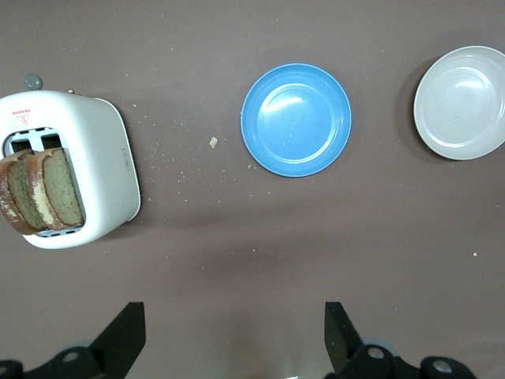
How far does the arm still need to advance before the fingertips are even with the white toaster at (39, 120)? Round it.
25 cm
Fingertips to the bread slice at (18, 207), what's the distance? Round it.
35 cm
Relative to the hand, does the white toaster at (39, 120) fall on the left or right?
left
